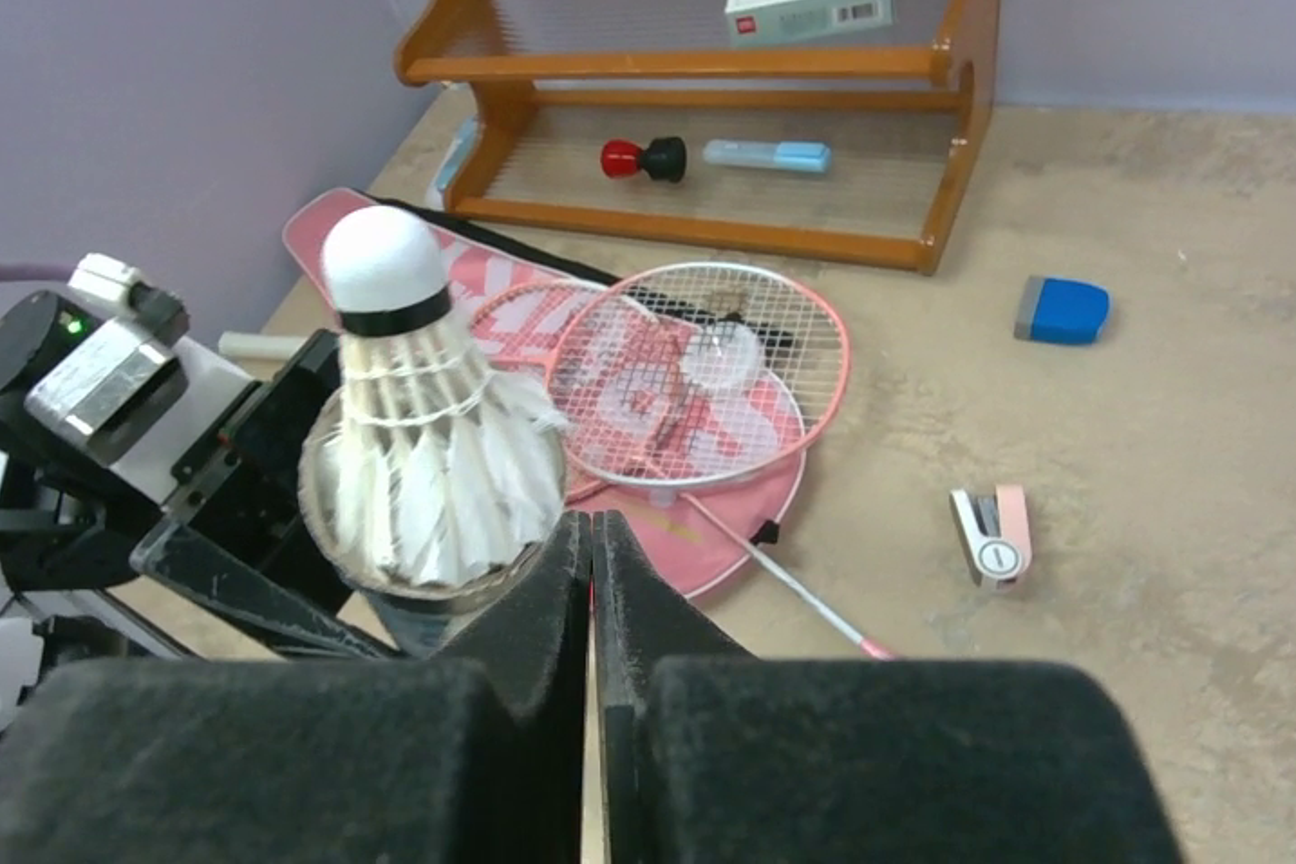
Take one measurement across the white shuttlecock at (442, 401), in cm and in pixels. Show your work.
Real span ≈ 7.4 cm
Edge pixels: (442, 262), (442, 584)
Span in pixels = 584 - 262 = 322 px
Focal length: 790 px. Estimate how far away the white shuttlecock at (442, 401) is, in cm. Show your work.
Depth = focal length × real span / span in pixels = 790 × 7.4 / 322 = 18.2 cm
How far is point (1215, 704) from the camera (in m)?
0.409
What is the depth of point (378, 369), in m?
0.177
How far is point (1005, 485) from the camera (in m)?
0.503
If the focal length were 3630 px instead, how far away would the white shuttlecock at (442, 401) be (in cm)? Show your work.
Depth = focal length × real span / span in pixels = 3630 × 7.4 / 322 = 83.4 cm
